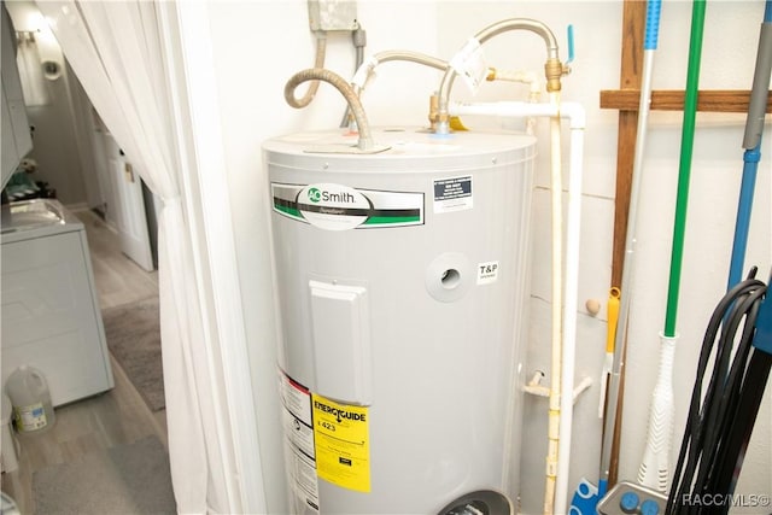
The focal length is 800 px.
- bigger (the white plastic jug at pixel (30,399) or the yellow energyguide label at pixel (341,444)): the white plastic jug
- point-to-point distance the white plastic jug at pixel (30,399)–the yellow energyguide label at pixel (341,444): 1.83 meters
- true width of the white plastic jug at pixel (30,399): 0.15 meters
- depth of the yellow energyguide label at pixel (341,444): 1.63 meters
- width of the yellow energyguide label at pixel (341,444) in scene: 0.11 meters
- object width the circular access port at pixel (449,276): 0.10 meters
- more remote of the white plastic jug at pixel (30,399) and the circular access port at pixel (449,276): the white plastic jug
